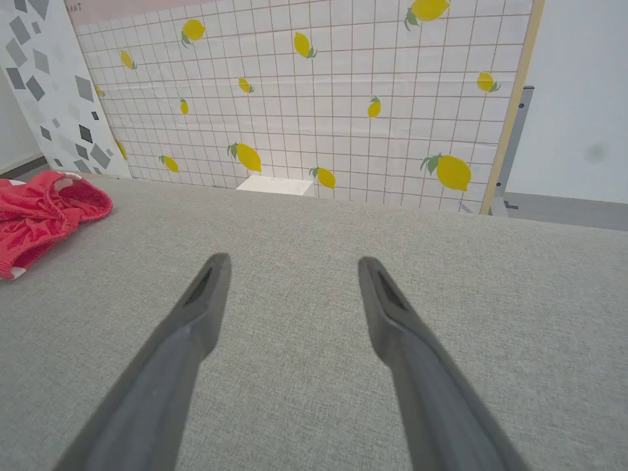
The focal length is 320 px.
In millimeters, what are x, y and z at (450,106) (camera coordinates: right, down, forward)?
(303, -286, 745)

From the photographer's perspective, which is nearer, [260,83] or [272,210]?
[272,210]

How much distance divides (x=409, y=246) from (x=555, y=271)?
12.1 cm

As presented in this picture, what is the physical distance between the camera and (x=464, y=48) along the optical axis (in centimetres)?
67.8

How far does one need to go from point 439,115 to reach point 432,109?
23mm

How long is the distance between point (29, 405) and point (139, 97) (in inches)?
41.08

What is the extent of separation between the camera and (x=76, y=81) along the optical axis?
1036 mm

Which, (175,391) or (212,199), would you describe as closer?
(175,391)

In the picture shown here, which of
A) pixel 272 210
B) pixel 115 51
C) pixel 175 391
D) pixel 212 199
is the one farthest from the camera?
pixel 115 51

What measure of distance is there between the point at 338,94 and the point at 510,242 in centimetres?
60.4

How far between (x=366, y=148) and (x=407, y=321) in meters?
0.822

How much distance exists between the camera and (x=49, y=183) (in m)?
0.357

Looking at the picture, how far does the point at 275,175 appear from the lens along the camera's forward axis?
3.279ft

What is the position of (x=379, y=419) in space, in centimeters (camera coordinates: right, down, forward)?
(3.8, 10.7, 19.2)

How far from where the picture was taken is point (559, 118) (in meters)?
0.844

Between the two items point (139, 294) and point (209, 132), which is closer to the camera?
point (139, 294)

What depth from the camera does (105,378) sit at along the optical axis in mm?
215

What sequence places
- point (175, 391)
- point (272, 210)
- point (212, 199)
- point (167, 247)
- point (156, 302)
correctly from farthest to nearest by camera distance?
point (212, 199)
point (272, 210)
point (167, 247)
point (156, 302)
point (175, 391)

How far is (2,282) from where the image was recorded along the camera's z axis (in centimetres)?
30.4

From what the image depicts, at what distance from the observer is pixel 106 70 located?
97.7 centimetres

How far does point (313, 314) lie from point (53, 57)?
135.3cm

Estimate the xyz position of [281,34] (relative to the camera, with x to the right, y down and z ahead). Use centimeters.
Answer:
(-7.7, -48.4, 76.7)

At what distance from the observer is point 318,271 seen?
11.74 inches
